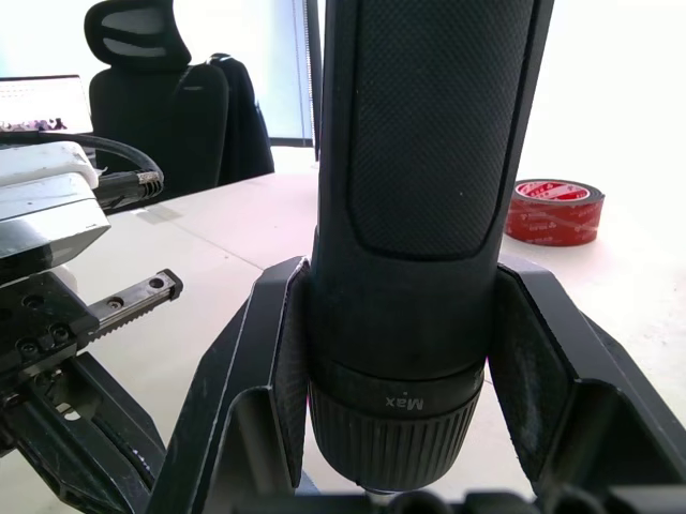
What's the depth to the spot at [464, 184], in inches? about 2.6 inches
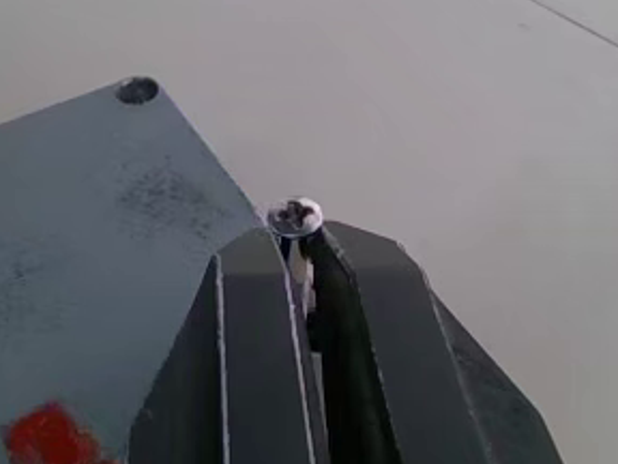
What's the depth to the small screw seen at [295, 218], in inches? about 4.2 inches
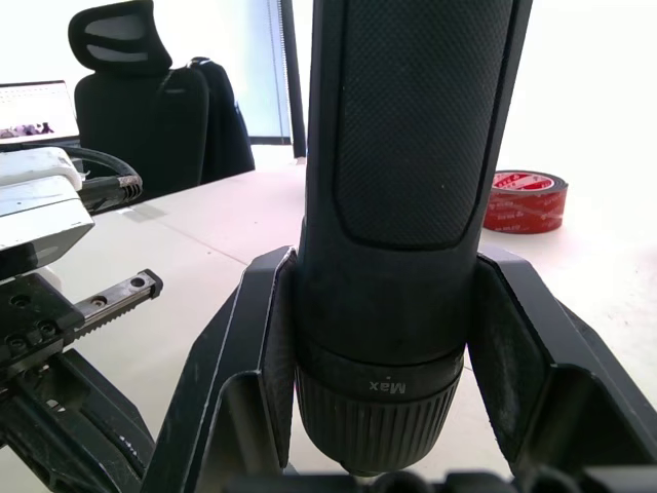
What's the depth to the screwdriver seen at [410, 175], in inches? about 2.6 inches
